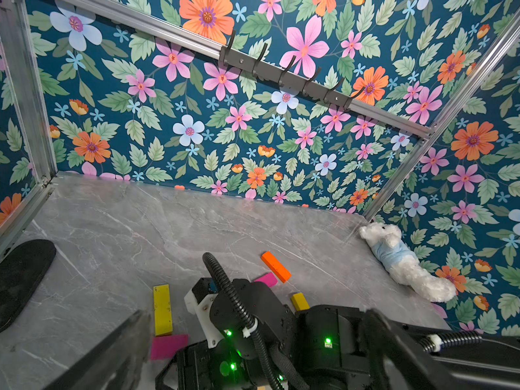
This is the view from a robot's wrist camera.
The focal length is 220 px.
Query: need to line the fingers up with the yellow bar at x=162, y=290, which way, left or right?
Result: left
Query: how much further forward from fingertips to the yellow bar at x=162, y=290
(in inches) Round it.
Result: 10 in
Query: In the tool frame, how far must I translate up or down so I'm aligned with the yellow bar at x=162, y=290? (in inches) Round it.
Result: 11 in down
